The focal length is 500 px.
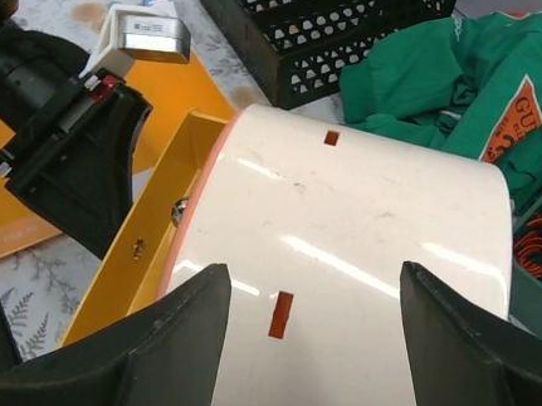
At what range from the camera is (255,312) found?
21.1 centimetres

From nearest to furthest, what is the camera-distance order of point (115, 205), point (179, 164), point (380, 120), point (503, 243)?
point (503, 243), point (115, 205), point (179, 164), point (380, 120)

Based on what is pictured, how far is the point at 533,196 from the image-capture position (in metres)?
0.519

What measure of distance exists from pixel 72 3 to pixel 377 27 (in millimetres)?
446

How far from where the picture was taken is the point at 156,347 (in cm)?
8.7

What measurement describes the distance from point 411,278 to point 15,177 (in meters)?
0.289

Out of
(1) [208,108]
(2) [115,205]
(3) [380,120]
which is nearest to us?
(2) [115,205]

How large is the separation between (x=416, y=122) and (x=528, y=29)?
0.158m

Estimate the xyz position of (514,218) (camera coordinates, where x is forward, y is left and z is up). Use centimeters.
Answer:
(53.8, -27.8, -1.7)

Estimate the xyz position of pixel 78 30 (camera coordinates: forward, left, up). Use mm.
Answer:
(709, 264, 237)

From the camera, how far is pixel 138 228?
0.349m

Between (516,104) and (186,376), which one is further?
(516,104)

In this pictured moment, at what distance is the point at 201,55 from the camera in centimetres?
68.4

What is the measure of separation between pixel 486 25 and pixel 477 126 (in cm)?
21.9

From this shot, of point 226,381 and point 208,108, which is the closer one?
point 226,381

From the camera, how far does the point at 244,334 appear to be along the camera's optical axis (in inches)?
8.32

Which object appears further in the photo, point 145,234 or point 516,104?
point 516,104

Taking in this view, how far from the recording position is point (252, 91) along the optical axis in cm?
64.8

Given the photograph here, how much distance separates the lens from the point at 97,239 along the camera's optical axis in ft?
1.144

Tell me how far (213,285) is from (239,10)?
54.2 cm

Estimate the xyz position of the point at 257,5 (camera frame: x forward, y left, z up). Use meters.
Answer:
(0.744, 0.020, 0.294)

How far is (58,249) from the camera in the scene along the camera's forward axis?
20.71 inches

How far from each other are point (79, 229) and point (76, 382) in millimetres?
304
